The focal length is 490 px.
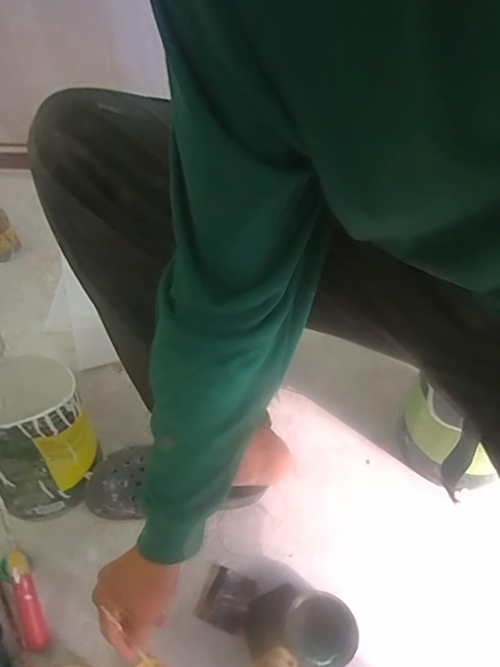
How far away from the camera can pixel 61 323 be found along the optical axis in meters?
0.891

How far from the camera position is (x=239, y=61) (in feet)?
0.832

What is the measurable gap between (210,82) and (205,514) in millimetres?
355

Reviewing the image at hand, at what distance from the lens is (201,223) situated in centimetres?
33.8

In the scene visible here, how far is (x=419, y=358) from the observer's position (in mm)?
424

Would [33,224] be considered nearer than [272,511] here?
No

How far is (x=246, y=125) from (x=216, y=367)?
7.63 inches

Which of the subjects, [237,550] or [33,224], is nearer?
[237,550]

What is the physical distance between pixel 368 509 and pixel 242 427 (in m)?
0.327

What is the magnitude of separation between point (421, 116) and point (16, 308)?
2.890ft

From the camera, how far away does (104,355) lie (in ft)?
2.802

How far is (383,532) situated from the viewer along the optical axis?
64.7 centimetres

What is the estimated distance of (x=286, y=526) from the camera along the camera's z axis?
0.648 metres

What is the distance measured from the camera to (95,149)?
47.9cm

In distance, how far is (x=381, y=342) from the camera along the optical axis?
44.4cm

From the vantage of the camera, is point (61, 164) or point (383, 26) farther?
point (61, 164)

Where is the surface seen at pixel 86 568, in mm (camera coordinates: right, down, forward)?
(-216, 311, 603)

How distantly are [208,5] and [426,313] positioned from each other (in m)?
0.284

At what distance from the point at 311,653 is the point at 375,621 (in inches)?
4.08

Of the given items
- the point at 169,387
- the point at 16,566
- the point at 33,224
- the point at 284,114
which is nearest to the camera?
the point at 284,114

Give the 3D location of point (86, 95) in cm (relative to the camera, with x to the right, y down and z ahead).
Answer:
(-15.2, -21.5, 48.2)

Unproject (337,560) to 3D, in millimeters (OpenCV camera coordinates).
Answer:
(117, 305, 620)

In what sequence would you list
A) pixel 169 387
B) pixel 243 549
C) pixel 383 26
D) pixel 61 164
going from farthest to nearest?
1. pixel 243 549
2. pixel 61 164
3. pixel 169 387
4. pixel 383 26
